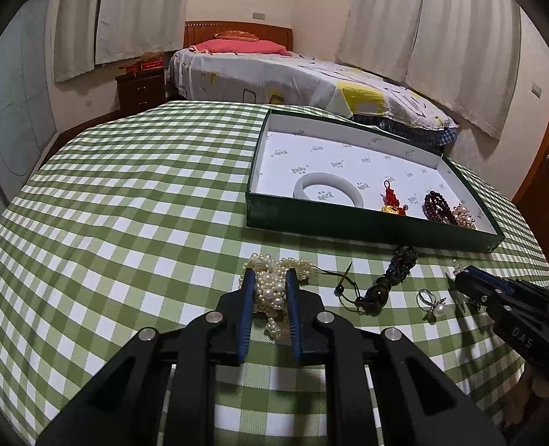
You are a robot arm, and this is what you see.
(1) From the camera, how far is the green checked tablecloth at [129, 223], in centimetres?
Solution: 16.1 centimetres
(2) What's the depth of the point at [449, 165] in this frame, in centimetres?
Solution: 29.2 centimetres
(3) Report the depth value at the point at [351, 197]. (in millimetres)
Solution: 218 millimetres
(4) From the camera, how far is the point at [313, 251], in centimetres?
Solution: 16.7 centimetres
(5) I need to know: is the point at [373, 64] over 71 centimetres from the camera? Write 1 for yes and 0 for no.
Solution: 1
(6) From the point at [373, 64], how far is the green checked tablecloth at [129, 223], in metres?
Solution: 2.136 metres
